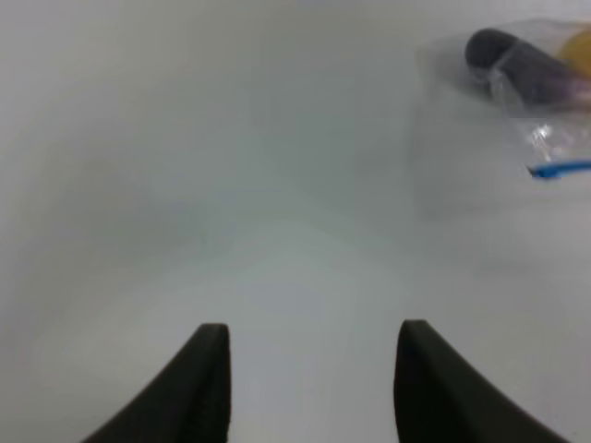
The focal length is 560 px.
Tell me the distance from the camera to the spot at pixel <367, 389>.
Answer:
38.0cm.
Estimate depth: the spot at pixel <28, 282>.
Answer:
41.0cm.
From the camera, how far is the spot at pixel <518, 29>?
Answer:
62.7cm.
How much deeper does the spot at pixel <581, 250> sit in the image than the spot at pixel <36, 320>?
Answer:
7.4cm.
When you look at this picture and think about how far things are from the camera, which would you say is nearer, the spot at pixel <71, 423> or the spot at pixel <274, 97>?
Answer:
The spot at pixel <71, 423>.
